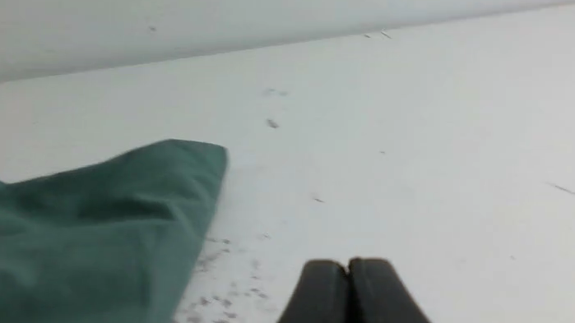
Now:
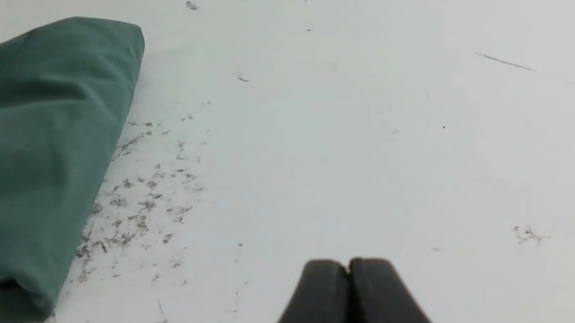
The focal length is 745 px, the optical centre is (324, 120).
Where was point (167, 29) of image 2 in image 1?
[248, 147]
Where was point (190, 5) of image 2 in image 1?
[270, 123]
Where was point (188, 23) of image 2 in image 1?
[268, 141]
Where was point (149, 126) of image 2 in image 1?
[227, 244]
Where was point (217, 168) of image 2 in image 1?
hidden
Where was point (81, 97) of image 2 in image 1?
[170, 217]
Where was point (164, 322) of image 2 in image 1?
out of view
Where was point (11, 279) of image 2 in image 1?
out of view
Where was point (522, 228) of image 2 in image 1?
out of view
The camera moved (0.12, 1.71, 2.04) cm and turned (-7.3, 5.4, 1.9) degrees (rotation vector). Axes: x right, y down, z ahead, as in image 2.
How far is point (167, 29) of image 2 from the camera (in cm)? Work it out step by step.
Same point in image 1: (248, 147)
Lens distortion: small
Corrected for the turn = (248, 147) rotated by (7.3, -5.4, -1.9) degrees = (175, 55)
Disparity in y = 55 − 29 = 26 px
Pixels from centre = 55 − 120 = -65 px
Depth = (focal length × move down − pixels from centre × move ahead) / disparity = (745 × 1.71 − (-65) × 2.04) / 26 = (1273.95 − (-132.6)) / 26 = 1406.55 / 26 = 54.1 cm
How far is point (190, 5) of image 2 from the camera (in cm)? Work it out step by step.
Same point in image 1: (270, 123)
Lens distortion: small
Corrected for the turn = (270, 123) rotated by (7.3, -5.4, -1.9) degrees = (196, 30)
Disparity in y = 30 − 5 = 25 px
Pixels from centre = 30 − 120 = -90 px
Depth = (focal length × move down − pixels from centre × move ahead) / disparity = (745 × 1.71 − (-90) × 2.04) / 25 = (1273.95 − (-183.6)) / 25 = 1457.55 / 25 = 58.3 cm
